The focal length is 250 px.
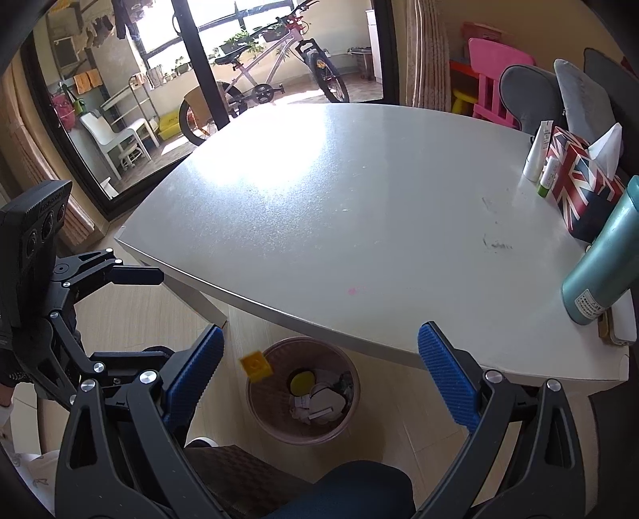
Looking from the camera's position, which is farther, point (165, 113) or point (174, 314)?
point (165, 113)

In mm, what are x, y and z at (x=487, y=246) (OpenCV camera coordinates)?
(185, -14, 226)

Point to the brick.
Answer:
(256, 365)

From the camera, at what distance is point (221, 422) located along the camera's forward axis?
0.548m

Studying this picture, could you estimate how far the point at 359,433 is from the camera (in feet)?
1.611

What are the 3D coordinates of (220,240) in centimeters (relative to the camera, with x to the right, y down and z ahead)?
(-13.0, -2.4, 30.2)

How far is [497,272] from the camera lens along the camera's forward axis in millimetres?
205

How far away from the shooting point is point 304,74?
7.283 feet

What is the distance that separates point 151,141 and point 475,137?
3011 mm

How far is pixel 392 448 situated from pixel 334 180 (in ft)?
1.987

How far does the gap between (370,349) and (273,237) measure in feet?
0.547

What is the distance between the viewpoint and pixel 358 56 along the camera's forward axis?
6.215 feet

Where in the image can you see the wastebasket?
[280, 430]

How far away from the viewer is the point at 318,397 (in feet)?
1.744

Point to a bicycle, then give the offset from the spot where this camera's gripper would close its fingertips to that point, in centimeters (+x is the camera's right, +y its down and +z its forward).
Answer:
(267, 77), offset (-35.3, -126.8, 118.3)

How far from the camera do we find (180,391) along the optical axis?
0.222 feet

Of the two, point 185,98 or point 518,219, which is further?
point 185,98

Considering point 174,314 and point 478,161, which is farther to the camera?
point 174,314

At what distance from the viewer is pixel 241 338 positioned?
2.307 ft

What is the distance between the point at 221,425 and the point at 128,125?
3.135 metres
